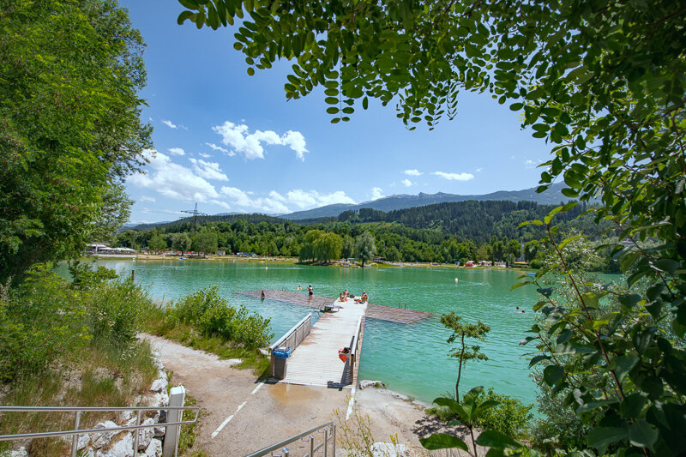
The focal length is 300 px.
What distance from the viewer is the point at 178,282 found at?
39.3 meters

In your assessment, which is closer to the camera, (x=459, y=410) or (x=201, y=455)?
(x=459, y=410)

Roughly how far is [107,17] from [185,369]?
44.8 feet

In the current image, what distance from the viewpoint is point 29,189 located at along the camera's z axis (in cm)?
486

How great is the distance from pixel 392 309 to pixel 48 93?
24.9 meters

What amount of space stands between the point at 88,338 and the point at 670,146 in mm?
7191

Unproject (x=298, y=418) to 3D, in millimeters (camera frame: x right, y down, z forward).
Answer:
(-1089, 4695, 7414)

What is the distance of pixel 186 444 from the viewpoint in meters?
5.95

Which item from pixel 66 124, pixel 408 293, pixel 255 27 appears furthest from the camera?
pixel 408 293

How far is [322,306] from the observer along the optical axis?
24.7 m

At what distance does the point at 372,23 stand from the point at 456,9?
27.0 inches

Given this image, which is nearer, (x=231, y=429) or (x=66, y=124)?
(x=66, y=124)

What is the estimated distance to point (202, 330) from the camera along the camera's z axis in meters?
13.6

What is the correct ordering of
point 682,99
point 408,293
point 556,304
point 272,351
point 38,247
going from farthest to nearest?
point 408,293
point 272,351
point 38,247
point 556,304
point 682,99

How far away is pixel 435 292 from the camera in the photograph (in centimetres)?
4088

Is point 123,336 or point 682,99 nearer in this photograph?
point 682,99

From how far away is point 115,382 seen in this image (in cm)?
580

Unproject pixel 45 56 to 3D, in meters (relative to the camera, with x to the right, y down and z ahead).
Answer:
(-4.80, -2.79, 4.86)

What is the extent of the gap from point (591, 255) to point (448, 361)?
9922 mm

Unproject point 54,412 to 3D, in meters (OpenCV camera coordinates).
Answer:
(-4.31, 2.75, 4.49)

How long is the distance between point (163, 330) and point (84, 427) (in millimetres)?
10229

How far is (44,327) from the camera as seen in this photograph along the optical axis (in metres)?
4.73

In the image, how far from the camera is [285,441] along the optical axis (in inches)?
109
